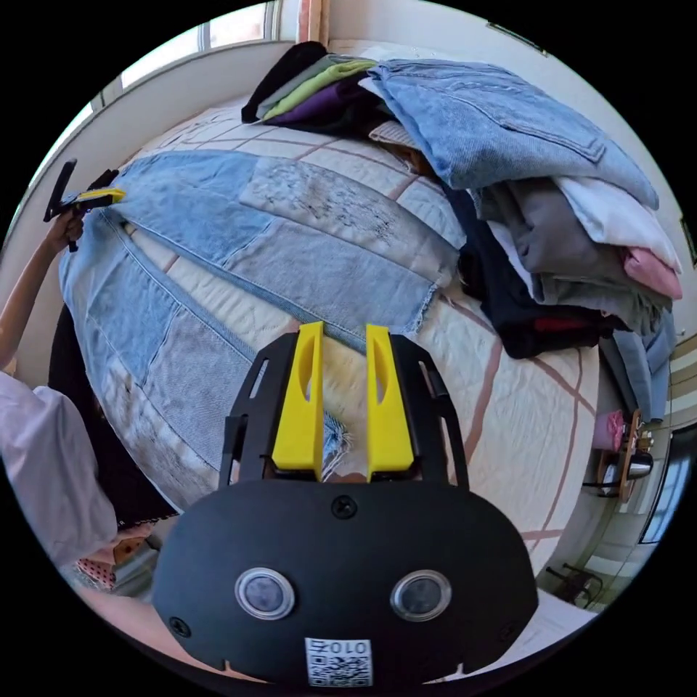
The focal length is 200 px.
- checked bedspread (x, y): x=523, y=422
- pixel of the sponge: no sponge in view
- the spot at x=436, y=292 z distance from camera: 18.6 cm
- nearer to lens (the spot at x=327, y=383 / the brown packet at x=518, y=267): not visible
